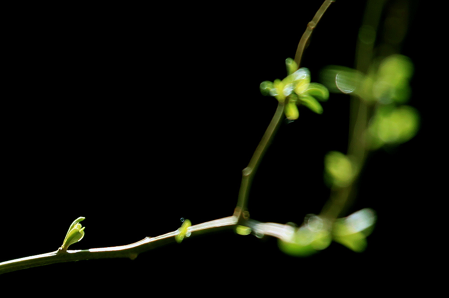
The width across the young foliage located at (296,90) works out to 17 millimeters.
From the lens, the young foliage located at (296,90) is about 119 millimeters away.
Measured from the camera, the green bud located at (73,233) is 115 millimeters away.
